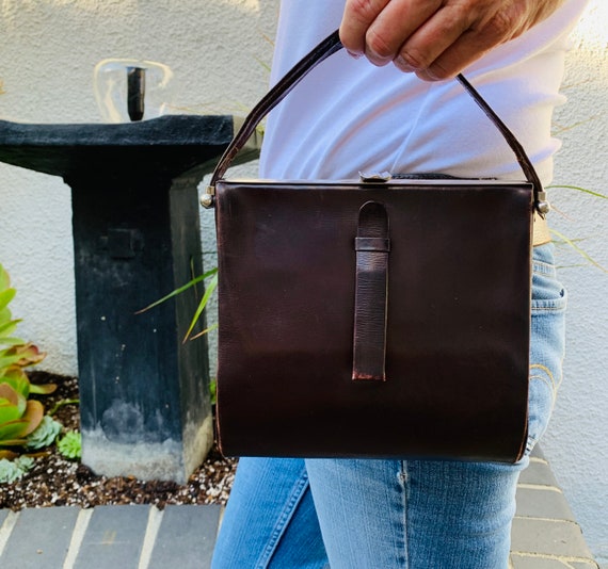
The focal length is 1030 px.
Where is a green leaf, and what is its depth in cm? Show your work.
Pixel: (179, 290)
Endpoints: (136, 313), (217, 269)
Apparent size = √((217 - 136)² + (313 - 269)²) = 92 px
Real size ≈ 12.7 cm
Distance = focal length · real size / apparent size = 1030 · 12.7 / 92 = 142.2 cm
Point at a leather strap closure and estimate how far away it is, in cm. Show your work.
Pixel: (371, 293)
Endpoints: (369, 378), (373, 201)
Apparent size = √((373 - 369)² + (378 - 201)²) = 177 px
Real size ≈ 11.8 cm
Distance = focal length · real size / apparent size = 1030 · 11.8 / 177 = 68.7 cm
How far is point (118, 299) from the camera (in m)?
1.448
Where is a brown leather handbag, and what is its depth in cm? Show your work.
Pixel: (372, 308)
Endpoints: (219, 276), (526, 340)
Apparent size = √((526 - 219)² + (340 - 276)²) = 314 px
Real size ≈ 21.2 cm
Distance = focal length · real size / apparent size = 1030 · 21.2 / 314 = 69.5 cm
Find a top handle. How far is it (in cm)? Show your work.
Pixel: (303, 71)
Endpoints: (252, 110), (521, 145)
Apparent size = √((521 - 252)² + (145 - 110)²) = 271 px
Real size ≈ 18.6 cm
Distance = focal length · real size / apparent size = 1030 · 18.6 / 271 = 70.7 cm
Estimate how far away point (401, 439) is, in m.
0.715
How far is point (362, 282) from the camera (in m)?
0.686
